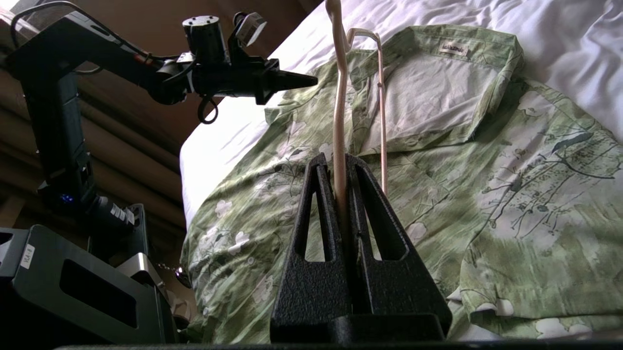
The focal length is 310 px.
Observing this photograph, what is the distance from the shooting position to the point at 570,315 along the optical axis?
25.1 cm

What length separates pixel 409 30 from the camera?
0.520m

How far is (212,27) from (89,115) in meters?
1.195

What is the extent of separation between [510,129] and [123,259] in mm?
765

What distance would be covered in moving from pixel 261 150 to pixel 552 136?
48.2 centimetres

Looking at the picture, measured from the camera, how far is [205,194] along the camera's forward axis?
0.695 m

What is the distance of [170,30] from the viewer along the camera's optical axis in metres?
1.517

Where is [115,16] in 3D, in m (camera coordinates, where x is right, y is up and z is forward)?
(-0.915, 0.737, 1.425)

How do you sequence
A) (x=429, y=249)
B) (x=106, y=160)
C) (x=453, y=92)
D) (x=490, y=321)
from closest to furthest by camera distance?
(x=490, y=321) → (x=429, y=249) → (x=453, y=92) → (x=106, y=160)

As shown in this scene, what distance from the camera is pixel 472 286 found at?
0.289 meters

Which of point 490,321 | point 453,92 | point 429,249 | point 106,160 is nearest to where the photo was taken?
point 490,321

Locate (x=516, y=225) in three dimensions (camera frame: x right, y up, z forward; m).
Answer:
(0.200, -0.049, 0.309)

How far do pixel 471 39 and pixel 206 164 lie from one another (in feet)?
1.995

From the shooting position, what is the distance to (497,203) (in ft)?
1.082

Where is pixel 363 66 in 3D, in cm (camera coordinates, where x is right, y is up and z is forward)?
(8.8, 19.6, 55.6)

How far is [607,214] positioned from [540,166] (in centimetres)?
6.8

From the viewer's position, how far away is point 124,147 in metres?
1.431

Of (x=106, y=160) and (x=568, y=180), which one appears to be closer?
(x=568, y=180)

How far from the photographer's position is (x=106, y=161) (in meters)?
1.394

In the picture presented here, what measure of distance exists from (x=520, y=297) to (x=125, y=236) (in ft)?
2.610

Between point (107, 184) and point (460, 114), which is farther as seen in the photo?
point (107, 184)

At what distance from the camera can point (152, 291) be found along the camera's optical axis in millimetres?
603

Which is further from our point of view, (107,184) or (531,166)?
(107,184)
